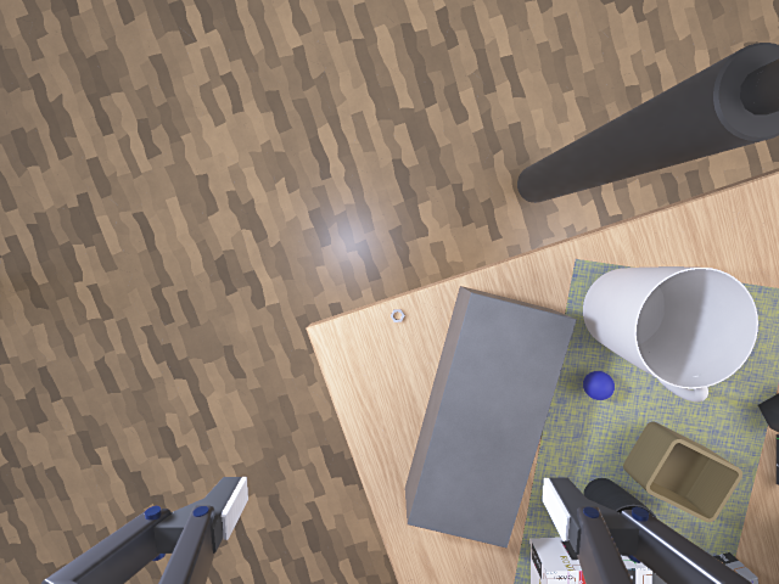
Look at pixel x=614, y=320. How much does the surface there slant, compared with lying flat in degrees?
about 87°
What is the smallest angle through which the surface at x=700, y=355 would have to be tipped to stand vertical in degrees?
about 3°
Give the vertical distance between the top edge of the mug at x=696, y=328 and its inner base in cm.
about 10.6 cm
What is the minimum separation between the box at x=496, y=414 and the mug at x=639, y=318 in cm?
about 2.9 cm
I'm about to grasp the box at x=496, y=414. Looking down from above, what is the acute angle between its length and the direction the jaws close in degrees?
about 76°
